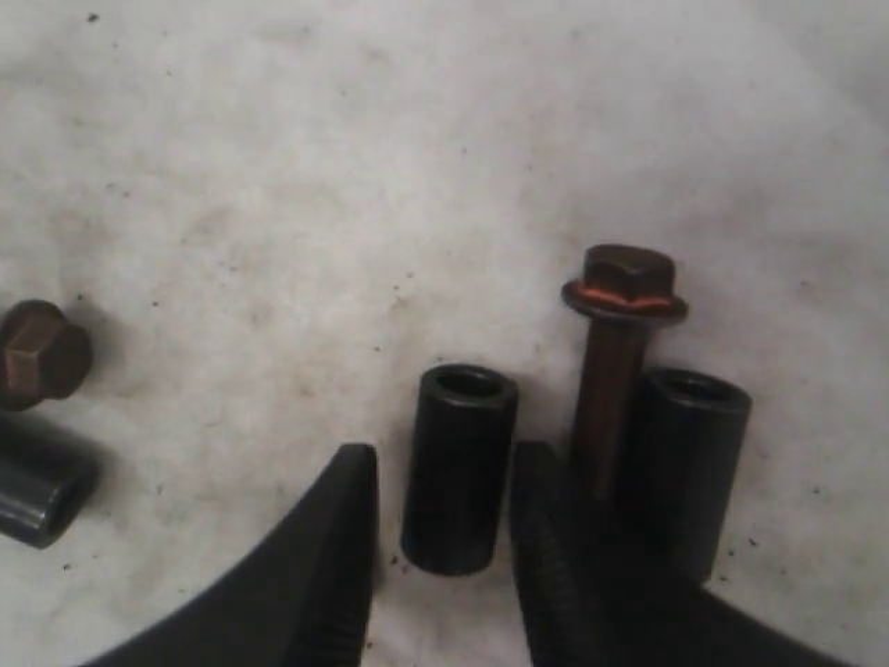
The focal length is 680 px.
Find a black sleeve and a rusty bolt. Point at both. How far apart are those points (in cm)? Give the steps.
Black sleeve: at (459, 418), depth ≈ 11.3 cm
Rusty bolt: at (614, 364), depth ≈ 11.4 cm
Offset in the image plane ≈ 2.8 cm
Depth offset = 11.4 - 11.3 = 0.1 cm
Total distance = √(offset in the image plane² + depth offset²) = √(2.8² + 0.1²) = 2.8 cm
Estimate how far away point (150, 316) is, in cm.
13.1
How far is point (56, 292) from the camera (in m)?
0.132
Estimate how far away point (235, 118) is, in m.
0.121
